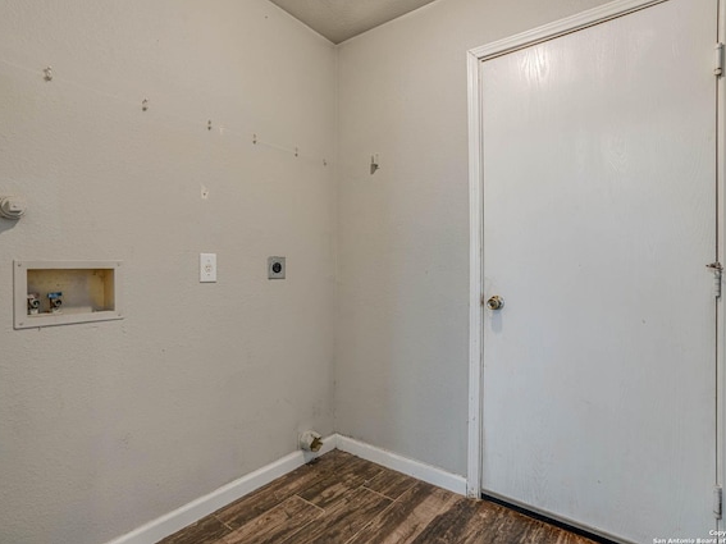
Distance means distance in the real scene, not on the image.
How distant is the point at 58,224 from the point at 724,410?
2.35m

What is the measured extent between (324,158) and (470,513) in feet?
6.47

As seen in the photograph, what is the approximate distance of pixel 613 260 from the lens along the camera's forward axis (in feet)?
5.16

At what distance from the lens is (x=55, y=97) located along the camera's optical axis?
4.23 ft

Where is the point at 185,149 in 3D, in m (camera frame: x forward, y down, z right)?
(1.63, -0.52, -0.75)

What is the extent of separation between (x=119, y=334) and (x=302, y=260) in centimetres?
98

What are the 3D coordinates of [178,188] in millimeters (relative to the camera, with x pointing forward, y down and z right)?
(1620, -347, -769)

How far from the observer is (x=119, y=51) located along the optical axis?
4.72 feet

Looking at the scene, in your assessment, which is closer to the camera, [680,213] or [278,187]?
[680,213]

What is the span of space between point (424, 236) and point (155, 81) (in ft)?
4.52

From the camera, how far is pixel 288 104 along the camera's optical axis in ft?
6.86

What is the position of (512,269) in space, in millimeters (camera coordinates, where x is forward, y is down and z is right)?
(1800, -12, 676)

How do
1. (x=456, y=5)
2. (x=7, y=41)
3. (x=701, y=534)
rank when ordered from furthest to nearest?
1. (x=456, y=5)
2. (x=701, y=534)
3. (x=7, y=41)

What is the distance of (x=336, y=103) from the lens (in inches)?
94.1

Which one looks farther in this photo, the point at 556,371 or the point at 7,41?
the point at 556,371

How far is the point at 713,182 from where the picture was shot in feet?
4.57

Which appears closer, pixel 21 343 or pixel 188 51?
pixel 21 343

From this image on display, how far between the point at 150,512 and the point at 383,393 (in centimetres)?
120

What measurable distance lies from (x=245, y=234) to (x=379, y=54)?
128 centimetres

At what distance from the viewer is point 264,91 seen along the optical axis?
1.96m

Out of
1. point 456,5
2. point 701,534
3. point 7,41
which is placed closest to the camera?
point 7,41

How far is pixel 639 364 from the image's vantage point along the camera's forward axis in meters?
1.53

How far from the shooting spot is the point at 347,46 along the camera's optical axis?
2.34 meters
